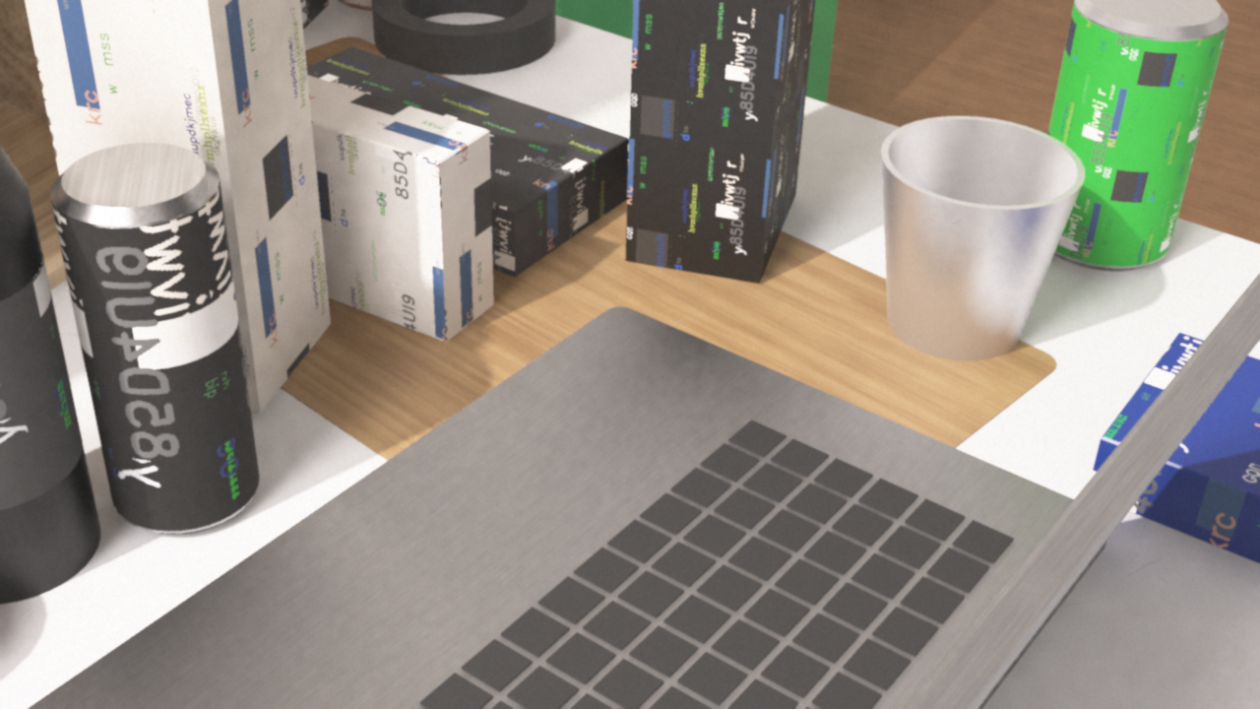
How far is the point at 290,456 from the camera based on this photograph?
60.3 cm

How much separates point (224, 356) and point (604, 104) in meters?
0.38

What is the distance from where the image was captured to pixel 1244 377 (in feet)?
2.02

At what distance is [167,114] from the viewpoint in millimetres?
556

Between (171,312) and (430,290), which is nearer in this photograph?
(171,312)

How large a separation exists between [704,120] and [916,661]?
0.27 meters

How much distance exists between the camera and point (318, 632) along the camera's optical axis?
1.666 feet

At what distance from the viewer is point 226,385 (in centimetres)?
54.0

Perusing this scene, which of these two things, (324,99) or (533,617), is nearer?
(533,617)

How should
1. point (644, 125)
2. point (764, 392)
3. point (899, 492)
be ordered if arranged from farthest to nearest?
point (644, 125) → point (764, 392) → point (899, 492)

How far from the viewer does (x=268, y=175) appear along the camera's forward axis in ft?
1.95

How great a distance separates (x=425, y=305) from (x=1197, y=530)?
1.049 feet

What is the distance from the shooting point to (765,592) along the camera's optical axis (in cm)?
53.0

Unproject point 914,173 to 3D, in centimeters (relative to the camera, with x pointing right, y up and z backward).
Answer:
(12.4, 7.9, -68.3)

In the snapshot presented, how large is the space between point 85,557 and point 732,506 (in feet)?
0.75

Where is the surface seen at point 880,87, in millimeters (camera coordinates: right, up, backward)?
(394, 420, -2464)

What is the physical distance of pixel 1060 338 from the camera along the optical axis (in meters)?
0.69
